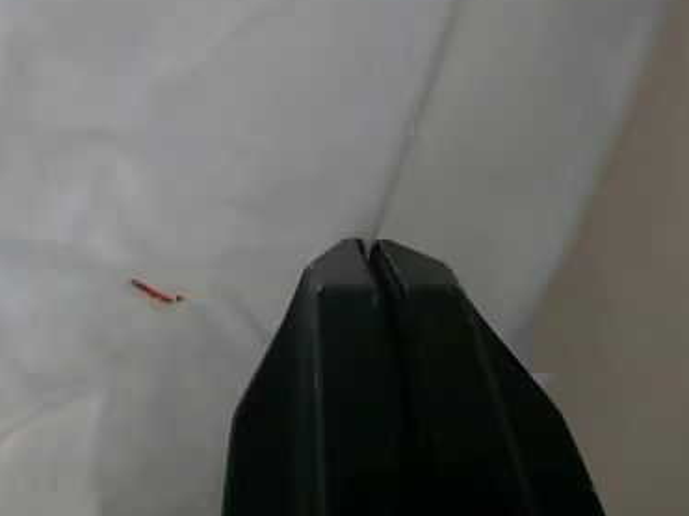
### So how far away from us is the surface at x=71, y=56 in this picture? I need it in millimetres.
168 millimetres

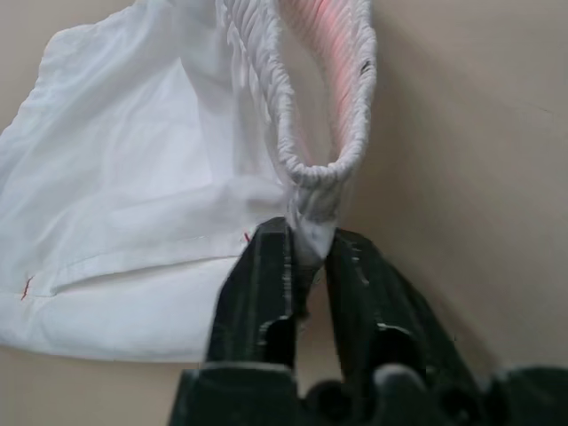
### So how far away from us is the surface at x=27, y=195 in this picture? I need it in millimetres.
217 millimetres

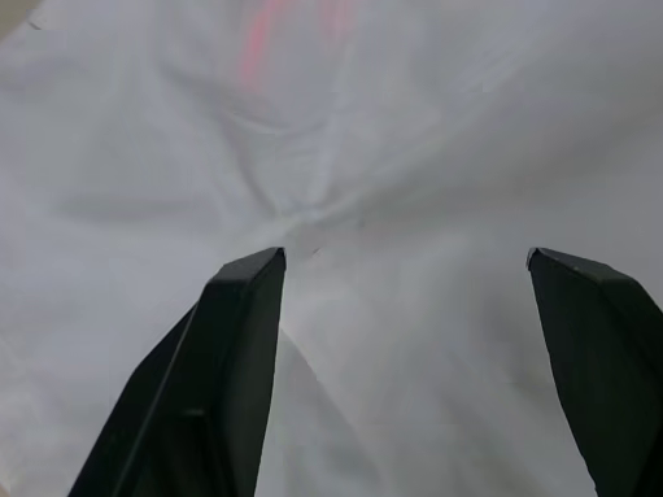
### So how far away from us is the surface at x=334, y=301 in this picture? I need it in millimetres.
164 millimetres

